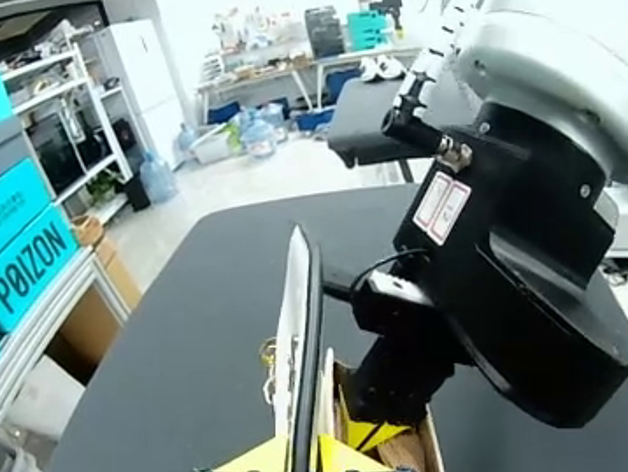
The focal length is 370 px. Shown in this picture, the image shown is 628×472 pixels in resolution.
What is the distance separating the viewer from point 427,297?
13.7 centimetres

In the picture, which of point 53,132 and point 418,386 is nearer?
point 418,386

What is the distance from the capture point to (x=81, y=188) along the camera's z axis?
3.315m

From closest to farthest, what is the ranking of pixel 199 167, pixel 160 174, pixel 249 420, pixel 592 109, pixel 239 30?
pixel 592 109, pixel 249 420, pixel 160 174, pixel 199 167, pixel 239 30

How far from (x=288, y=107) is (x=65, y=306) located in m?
4.293

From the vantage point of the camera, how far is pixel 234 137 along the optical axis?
4024 millimetres

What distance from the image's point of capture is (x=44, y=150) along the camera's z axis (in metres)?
2.618

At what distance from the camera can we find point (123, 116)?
358.3 centimetres

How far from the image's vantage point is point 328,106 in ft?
14.974

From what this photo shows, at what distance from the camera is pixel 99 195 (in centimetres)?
346.7

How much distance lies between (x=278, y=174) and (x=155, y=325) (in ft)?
9.533

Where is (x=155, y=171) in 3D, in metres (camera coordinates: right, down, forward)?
(-1.543, -0.689, 3.407)

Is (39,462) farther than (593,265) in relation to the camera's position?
Yes

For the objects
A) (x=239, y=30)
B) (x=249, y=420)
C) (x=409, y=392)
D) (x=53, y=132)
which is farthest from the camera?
(x=239, y=30)

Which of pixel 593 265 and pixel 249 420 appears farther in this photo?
pixel 249 420

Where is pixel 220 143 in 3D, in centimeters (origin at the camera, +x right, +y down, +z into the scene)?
(-104.7, -108.6, 406.6)

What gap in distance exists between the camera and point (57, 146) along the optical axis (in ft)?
9.031

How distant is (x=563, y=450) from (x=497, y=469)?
67mm

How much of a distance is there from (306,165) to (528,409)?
10.912 feet

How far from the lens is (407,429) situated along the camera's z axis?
19.3 centimetres

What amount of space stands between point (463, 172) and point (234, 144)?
4.159m

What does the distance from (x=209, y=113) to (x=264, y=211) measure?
435.4 centimetres

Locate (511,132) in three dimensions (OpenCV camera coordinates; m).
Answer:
(0.071, -0.040, 0.118)
